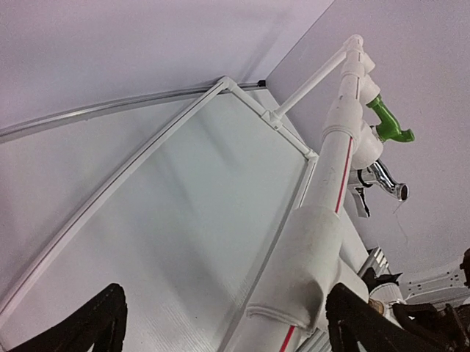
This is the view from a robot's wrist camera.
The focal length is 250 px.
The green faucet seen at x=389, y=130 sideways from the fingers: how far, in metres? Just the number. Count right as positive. 0.240
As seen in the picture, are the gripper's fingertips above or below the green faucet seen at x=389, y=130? below
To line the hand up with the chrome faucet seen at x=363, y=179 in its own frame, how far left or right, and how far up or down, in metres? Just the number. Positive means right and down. 0.141, 0.023
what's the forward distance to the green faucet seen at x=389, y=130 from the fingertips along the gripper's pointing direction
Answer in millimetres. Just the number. 253
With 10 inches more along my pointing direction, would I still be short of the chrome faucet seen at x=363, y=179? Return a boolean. false
